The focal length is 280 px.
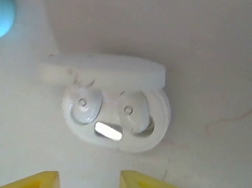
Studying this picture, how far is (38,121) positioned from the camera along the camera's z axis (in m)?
0.188

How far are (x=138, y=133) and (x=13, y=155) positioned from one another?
111 millimetres

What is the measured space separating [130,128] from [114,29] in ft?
0.182

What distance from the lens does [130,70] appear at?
11.2 cm

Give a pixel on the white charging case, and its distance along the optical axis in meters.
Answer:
(117, 128), 0.147 meters

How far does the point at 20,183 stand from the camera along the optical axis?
3.08 inches

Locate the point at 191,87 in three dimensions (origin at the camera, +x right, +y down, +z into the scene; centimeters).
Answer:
(3.2, -0.4, 14.7)

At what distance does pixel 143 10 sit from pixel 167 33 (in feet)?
0.058

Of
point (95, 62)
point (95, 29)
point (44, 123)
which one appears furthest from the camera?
point (44, 123)

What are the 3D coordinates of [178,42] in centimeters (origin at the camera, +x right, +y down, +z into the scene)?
(2.6, -2.6, 14.5)

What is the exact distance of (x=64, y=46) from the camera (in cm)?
16.8

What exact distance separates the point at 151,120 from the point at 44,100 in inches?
3.07

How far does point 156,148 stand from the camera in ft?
0.528

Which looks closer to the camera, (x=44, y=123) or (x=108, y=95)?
(x=108, y=95)

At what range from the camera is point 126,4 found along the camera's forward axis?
150mm

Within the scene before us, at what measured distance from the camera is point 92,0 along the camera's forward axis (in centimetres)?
15.5

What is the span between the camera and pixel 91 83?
0.107 meters

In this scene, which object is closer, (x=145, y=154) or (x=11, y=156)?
(x=145, y=154)
